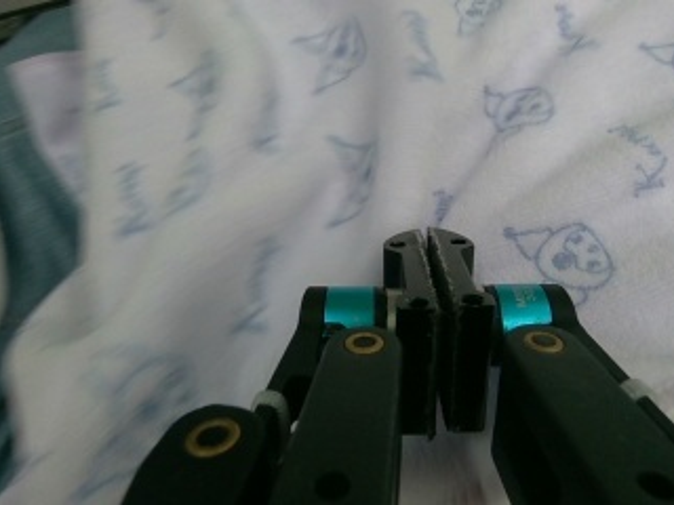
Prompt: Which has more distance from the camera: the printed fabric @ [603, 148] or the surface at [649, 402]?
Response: the printed fabric @ [603, 148]

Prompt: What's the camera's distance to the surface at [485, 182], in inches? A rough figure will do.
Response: 5 in

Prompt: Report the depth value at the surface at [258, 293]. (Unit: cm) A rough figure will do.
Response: 14 cm

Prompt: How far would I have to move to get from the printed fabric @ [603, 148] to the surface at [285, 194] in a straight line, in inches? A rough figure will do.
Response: 4 in

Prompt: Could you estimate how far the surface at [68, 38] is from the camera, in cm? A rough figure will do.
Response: 32 cm

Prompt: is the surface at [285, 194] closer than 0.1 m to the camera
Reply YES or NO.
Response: NO

